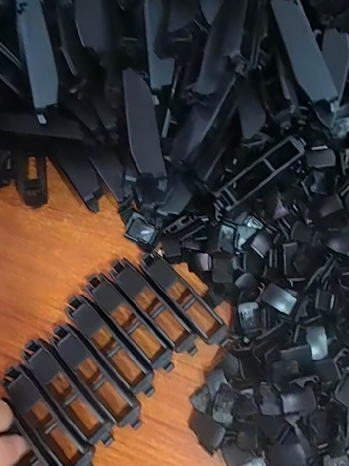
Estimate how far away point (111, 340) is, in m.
0.23
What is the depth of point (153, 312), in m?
0.23
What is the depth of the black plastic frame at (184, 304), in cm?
24.4
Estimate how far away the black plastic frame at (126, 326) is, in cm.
24.1
